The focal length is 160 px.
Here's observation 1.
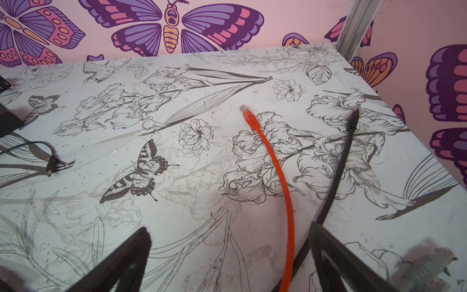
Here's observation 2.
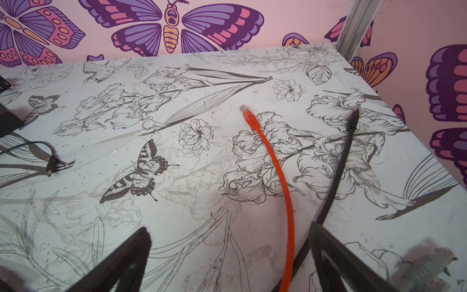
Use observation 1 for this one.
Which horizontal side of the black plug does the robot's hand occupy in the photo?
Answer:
right
